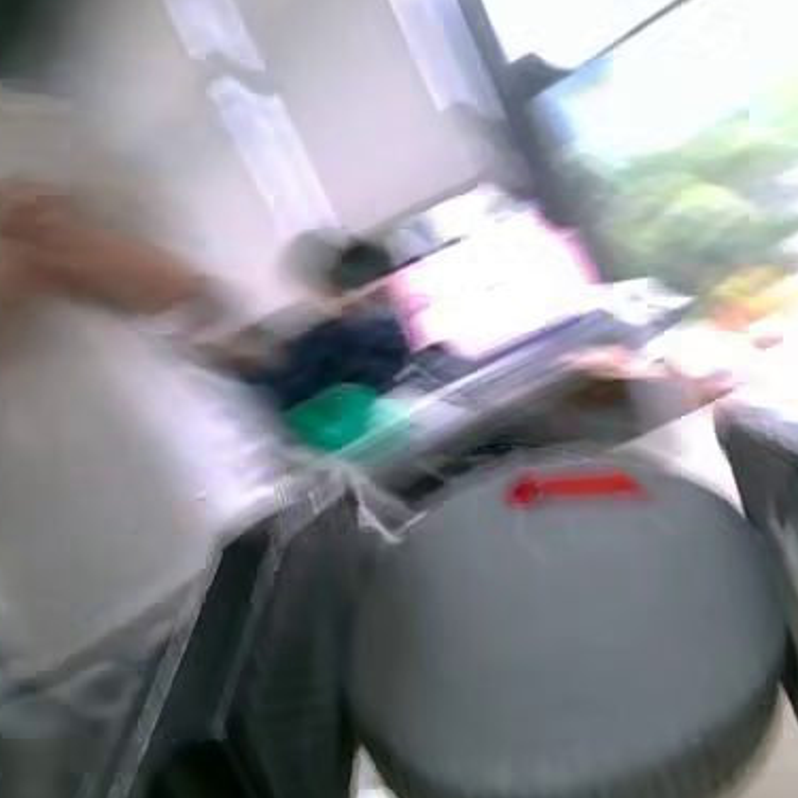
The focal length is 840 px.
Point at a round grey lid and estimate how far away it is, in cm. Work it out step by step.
Position in the image: (561, 654)
Endpoints: (351, 662), (782, 662)
Apparent size = 782 - 351 = 431 px
Actual size ≈ 4.3 cm
Distance = focal length * actual size / apparent size = 840 * 4.3 / 431 = 8.4 cm
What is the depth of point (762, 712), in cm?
7.5
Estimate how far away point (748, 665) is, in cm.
7.6
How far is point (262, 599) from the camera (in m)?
0.08
